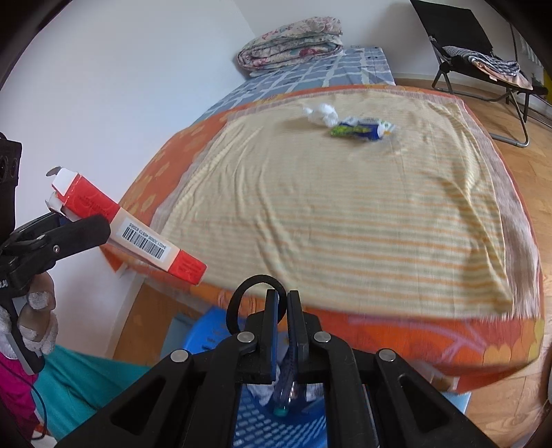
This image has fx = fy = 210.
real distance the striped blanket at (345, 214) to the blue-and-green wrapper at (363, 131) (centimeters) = 15
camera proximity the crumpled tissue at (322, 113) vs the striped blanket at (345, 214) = striped blanket
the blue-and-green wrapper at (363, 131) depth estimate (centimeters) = 28
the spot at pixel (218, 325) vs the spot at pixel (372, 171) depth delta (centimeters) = 6
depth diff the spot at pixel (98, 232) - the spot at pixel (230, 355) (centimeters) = 3
